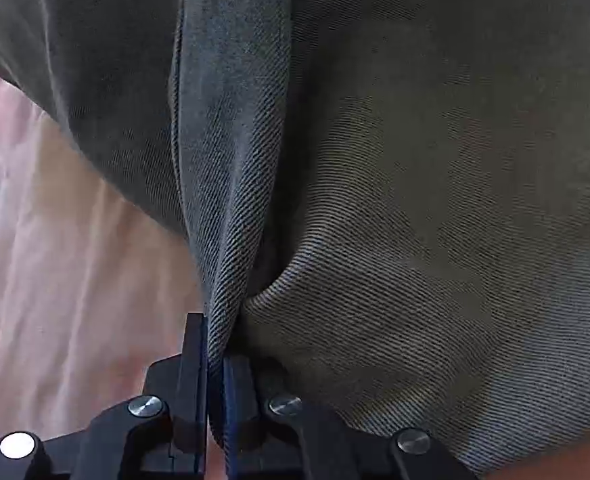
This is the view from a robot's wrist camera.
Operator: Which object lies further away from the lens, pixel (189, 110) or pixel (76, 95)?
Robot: pixel (76, 95)
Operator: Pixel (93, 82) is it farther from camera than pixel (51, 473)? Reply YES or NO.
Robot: YES.
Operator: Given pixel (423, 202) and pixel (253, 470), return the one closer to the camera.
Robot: pixel (253, 470)
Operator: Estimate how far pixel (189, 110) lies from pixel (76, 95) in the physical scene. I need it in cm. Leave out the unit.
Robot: 6
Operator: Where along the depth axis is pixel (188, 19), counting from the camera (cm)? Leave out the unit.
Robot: 11
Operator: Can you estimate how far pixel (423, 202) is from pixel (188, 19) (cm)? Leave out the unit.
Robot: 9
